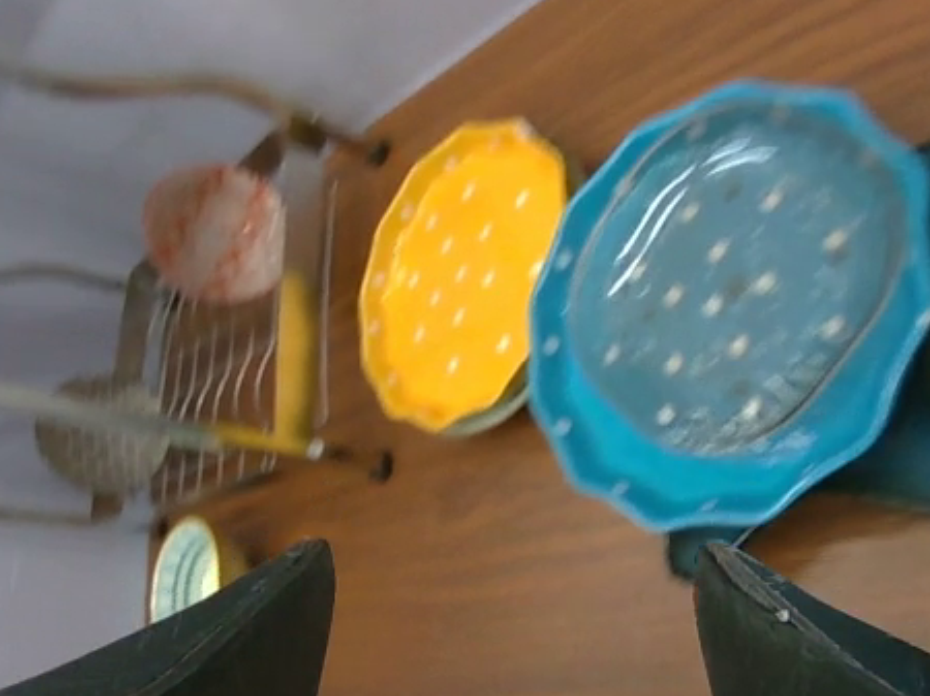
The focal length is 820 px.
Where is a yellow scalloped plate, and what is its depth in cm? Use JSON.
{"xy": [466, 232], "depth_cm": 52.8}
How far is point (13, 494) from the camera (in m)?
0.792
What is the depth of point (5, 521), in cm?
78.7
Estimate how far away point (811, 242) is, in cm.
33.2
